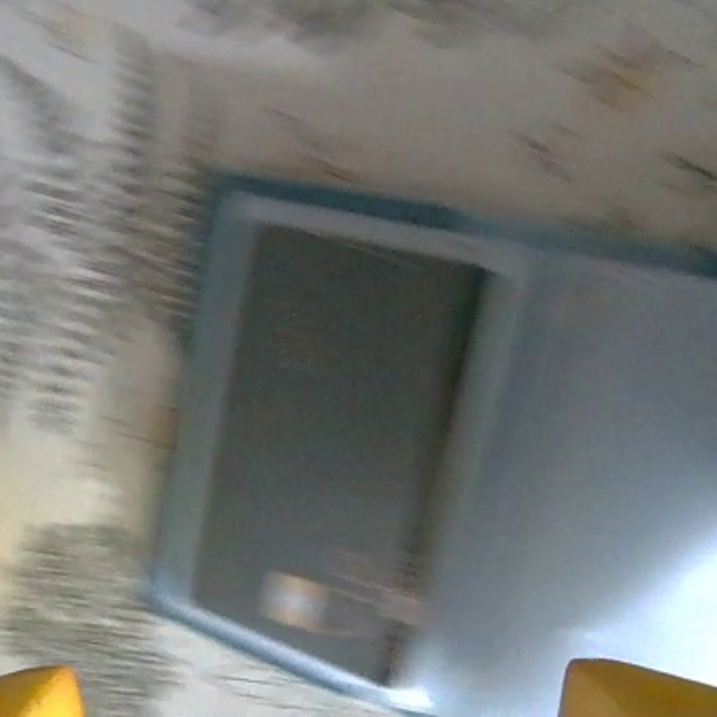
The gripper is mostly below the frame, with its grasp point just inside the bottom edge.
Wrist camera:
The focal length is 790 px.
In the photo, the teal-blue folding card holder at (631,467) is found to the right of the gripper.
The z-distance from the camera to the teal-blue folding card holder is 13.6 cm.
